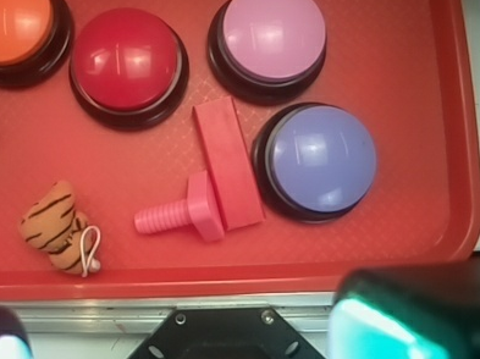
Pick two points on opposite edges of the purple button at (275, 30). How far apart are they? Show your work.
Real size ≈ 7.1 cm
Endpoints: (226, 47), (321, 15)
Apparent size = sqrt((321 - 226)^2 + (47 - 15)^2) = 100 px
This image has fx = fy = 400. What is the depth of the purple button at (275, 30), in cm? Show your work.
Depth = focal length * real size / apparent size = 400 * 7.1 / 100 = 28.4 cm
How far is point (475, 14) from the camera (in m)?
0.307
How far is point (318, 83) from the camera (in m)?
0.300
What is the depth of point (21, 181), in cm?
29.4
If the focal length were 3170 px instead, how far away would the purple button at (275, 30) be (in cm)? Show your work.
Depth = focal length * real size / apparent size = 3170 * 7.1 / 100 = 225.1 cm
